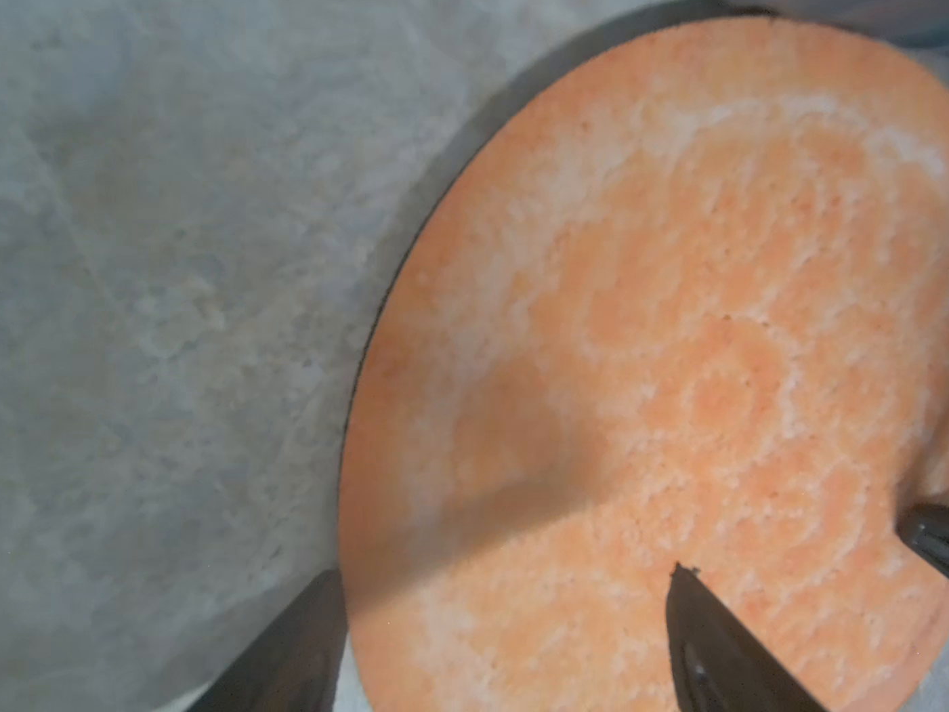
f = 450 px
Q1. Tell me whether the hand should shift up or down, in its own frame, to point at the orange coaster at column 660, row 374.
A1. The gripper should go up.

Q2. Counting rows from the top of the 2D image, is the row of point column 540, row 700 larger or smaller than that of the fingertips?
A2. The row number is larger for point column 540, row 700.

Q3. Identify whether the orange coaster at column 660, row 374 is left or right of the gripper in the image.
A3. It's right for the orange coaster at column 660, row 374.

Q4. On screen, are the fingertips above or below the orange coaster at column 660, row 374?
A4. In the picture, the fingertips are below the orange coaster at column 660, row 374.

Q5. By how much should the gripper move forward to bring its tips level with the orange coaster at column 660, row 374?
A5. 3.2 cm from the fingertips.

